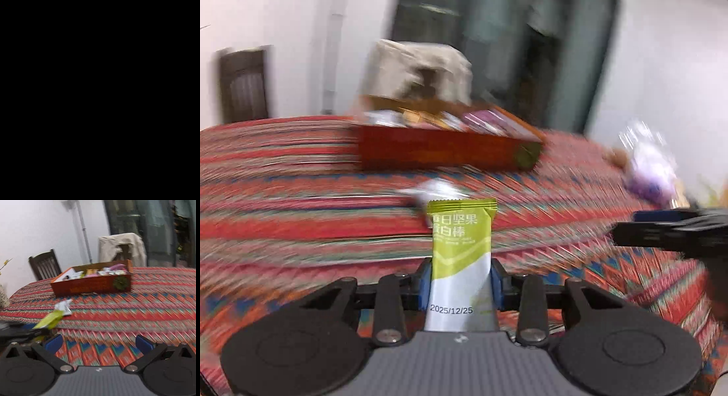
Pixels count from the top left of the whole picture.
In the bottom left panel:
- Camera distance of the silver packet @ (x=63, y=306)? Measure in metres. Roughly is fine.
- 0.34 m
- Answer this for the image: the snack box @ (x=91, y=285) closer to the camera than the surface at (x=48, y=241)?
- yes
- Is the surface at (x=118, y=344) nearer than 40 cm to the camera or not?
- yes
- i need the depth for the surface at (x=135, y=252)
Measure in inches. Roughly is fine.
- 45 in
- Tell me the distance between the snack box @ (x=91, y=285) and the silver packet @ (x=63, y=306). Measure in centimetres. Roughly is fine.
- 13 cm
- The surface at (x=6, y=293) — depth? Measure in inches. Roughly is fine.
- 26 in
